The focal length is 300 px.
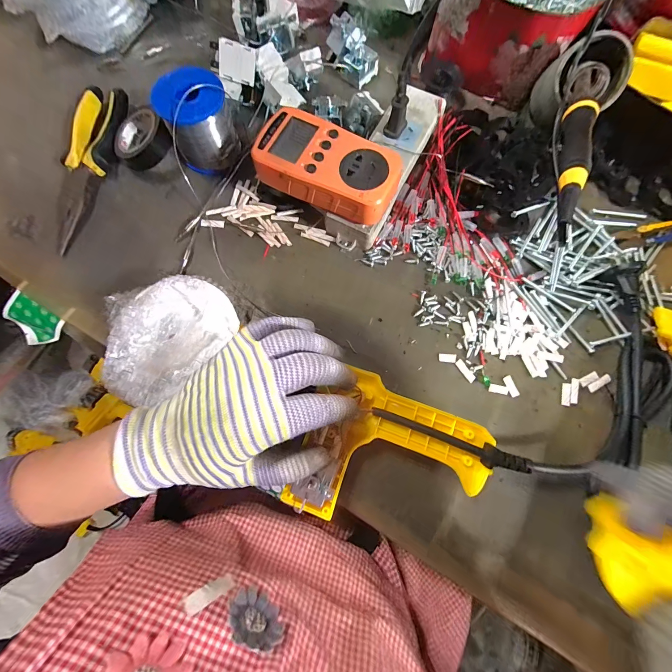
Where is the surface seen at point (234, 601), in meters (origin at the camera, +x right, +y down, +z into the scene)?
(-0.060, 0.158, 0.181)

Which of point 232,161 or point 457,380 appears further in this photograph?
point 232,161

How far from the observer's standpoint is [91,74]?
0.376 meters

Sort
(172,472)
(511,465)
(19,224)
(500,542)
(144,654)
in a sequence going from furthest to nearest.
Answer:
(19,224) > (500,542) > (511,465) > (172,472) > (144,654)

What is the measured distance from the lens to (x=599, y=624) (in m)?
0.231

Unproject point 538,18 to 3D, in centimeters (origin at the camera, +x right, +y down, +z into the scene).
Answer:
(19.4, -30.3, 29.0)

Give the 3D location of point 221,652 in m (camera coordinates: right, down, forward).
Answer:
(-0.061, 0.167, 0.160)

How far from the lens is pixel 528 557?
0.255 meters

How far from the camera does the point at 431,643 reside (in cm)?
30.3

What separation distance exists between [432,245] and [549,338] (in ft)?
0.479

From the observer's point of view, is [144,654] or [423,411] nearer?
[144,654]

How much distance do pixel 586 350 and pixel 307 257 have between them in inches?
11.45

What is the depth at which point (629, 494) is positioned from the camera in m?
0.160

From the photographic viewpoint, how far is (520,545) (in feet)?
0.840

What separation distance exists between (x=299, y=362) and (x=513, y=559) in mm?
250

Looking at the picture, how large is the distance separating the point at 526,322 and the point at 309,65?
36.0 centimetres

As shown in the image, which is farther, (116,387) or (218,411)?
(116,387)

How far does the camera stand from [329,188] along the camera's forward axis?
0.261 metres

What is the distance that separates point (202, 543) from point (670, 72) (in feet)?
2.108

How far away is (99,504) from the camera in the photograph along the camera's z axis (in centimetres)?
21.5

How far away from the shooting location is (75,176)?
1.047ft

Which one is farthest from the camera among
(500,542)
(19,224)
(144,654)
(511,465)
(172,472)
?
(19,224)

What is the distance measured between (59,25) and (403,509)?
0.639 m
